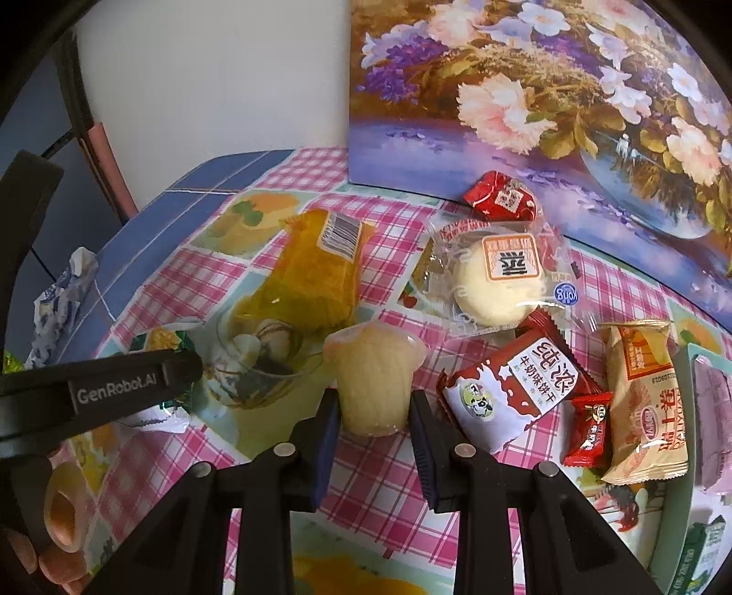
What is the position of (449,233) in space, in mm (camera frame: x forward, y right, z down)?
(156, 47, -53)

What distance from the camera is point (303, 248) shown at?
5.86 inches

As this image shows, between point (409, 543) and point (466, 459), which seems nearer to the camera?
point (466, 459)

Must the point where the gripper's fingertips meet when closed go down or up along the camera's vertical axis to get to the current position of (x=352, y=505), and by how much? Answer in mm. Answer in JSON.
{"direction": "down", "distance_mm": 50}

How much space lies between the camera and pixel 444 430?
0.088 m

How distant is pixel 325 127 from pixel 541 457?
0.464 meters

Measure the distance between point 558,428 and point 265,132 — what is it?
56.5cm

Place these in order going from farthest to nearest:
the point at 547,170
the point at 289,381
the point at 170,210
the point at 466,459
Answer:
the point at 170,210, the point at 547,170, the point at 289,381, the point at 466,459

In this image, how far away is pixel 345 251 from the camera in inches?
6.16

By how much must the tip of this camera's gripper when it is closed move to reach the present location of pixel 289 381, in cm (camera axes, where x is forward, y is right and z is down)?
(2.6, -4.8, -0.3)

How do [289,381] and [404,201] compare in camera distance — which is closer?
[289,381]

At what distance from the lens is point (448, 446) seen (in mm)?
80

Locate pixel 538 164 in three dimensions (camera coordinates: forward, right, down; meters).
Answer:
(0.182, 0.144, -0.136)

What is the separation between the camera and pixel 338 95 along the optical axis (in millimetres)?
303

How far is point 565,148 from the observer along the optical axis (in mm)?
160

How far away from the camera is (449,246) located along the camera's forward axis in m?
0.155

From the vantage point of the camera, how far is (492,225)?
143 millimetres

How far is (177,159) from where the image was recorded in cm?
54.1

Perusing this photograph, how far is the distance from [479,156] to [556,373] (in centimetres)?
19.5

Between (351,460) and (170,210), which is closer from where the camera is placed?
(351,460)

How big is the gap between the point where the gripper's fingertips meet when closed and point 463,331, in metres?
0.070

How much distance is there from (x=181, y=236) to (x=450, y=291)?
1.039 feet

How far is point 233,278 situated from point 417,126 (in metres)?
0.215

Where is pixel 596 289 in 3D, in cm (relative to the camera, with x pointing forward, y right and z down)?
(16.8, 17.8, -2.5)

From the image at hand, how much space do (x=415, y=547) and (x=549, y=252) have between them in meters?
0.168

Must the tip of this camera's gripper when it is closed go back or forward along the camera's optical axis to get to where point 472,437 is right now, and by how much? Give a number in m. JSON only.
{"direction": "back", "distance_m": 0.022}

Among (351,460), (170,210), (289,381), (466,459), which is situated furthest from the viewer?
(170,210)
